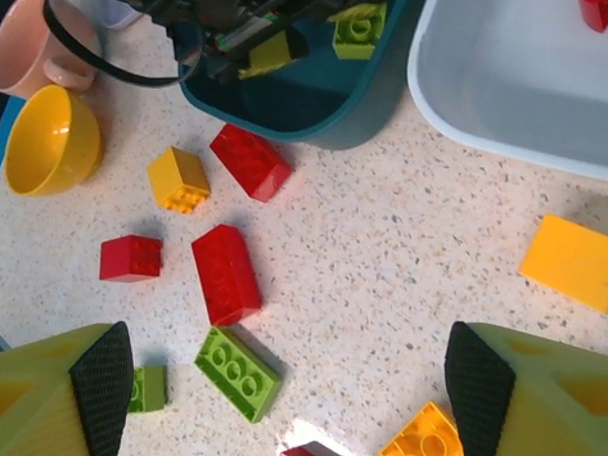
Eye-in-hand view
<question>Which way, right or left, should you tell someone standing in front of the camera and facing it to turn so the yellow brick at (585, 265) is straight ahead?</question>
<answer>left</answer>
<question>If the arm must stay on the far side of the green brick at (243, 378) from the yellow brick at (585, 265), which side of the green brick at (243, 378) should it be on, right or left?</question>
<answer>left</answer>
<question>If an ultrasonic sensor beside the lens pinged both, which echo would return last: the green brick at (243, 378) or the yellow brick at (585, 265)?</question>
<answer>the green brick</answer>
